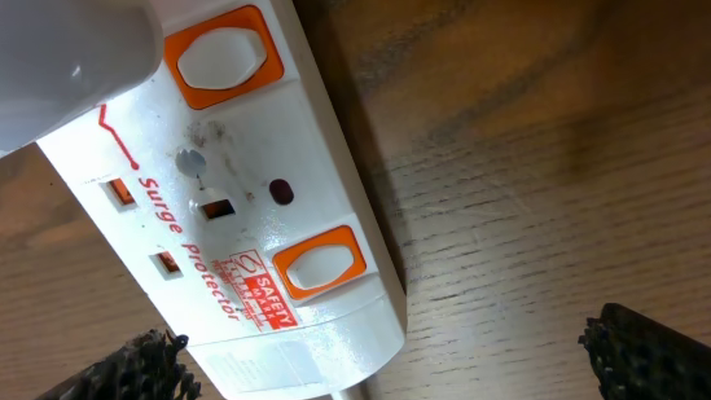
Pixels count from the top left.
the point at (255, 187) range from camera: 9.9 centimeters.
farther item, the point at (215, 73) vs the point at (439, 215): The point at (439, 215).
the point at (249, 391) distance from viewpoint: 13.3 centimeters.
depth reading for the point at (532, 268): 12.8 centimeters.
